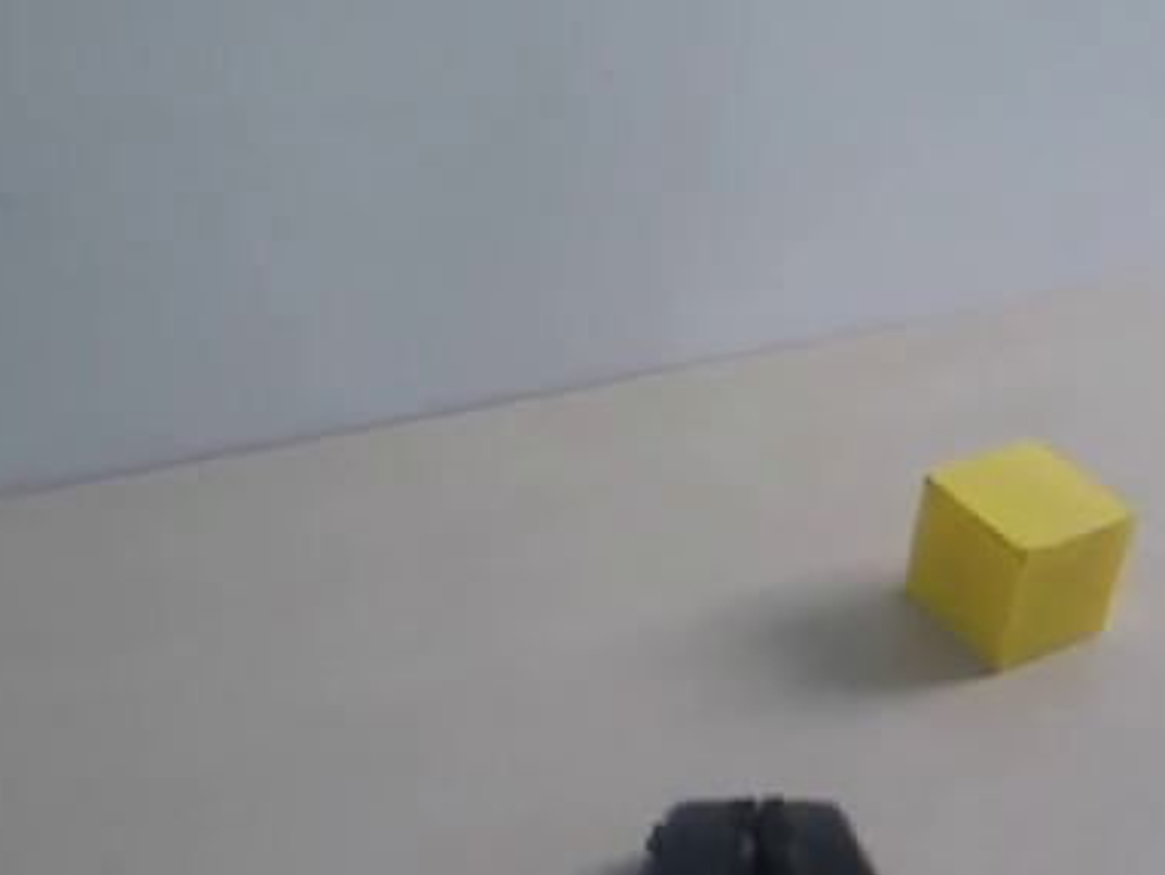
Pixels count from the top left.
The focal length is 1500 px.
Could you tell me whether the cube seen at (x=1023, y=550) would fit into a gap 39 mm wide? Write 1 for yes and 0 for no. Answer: 0
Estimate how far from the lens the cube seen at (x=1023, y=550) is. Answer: 22.5 in
